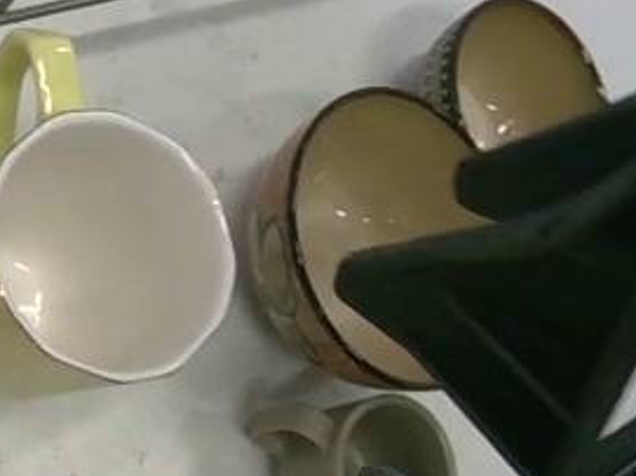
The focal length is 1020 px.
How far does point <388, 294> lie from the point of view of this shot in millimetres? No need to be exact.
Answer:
266 mm.
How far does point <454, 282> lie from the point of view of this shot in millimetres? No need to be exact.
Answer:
252 mm.
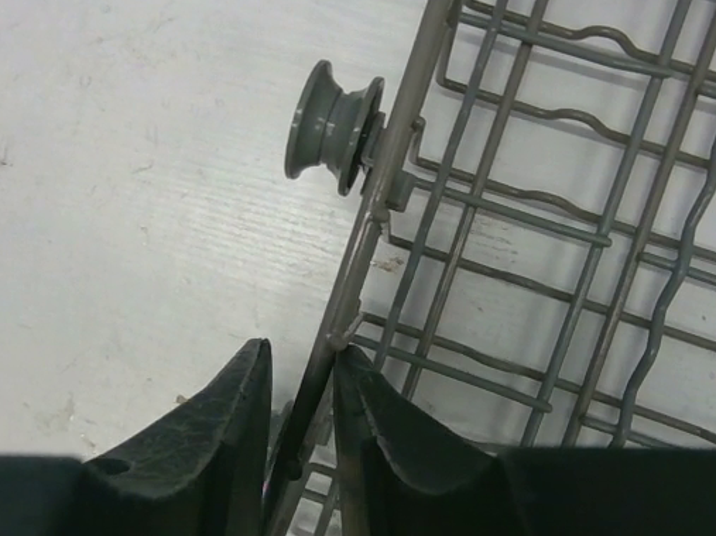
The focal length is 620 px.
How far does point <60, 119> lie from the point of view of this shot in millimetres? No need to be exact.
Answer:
236 mm.
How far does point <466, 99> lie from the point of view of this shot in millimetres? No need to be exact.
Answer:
222 mm.
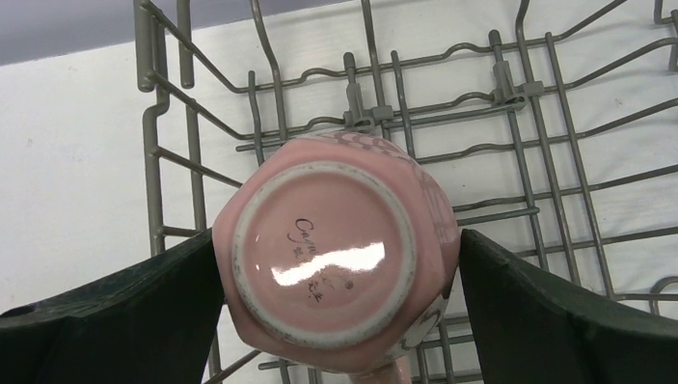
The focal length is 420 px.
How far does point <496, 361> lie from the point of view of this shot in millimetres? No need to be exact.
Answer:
107 mm.
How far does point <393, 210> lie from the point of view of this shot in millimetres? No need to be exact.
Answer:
110 mm.
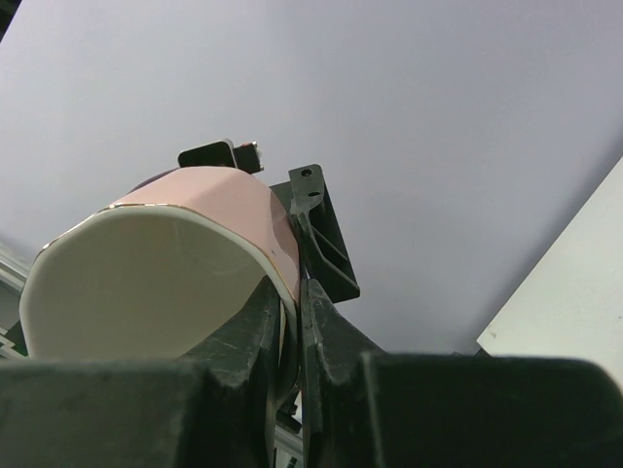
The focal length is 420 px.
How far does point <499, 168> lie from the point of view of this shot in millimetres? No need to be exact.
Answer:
702 mm.
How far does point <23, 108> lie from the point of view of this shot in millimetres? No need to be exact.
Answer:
658 mm.
